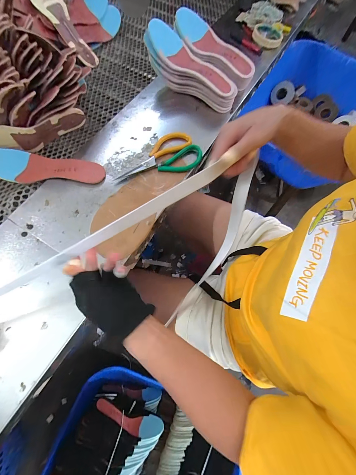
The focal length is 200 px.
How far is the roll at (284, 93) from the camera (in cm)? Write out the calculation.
Edge pixels: (270, 93), (295, 93)
Real span ~ 10.0 cm
Apparent span = 295 - 270 = 25 px
Distance = focal length * real span / apparent span = 200 * 10.0 / 25 = 80.0 cm
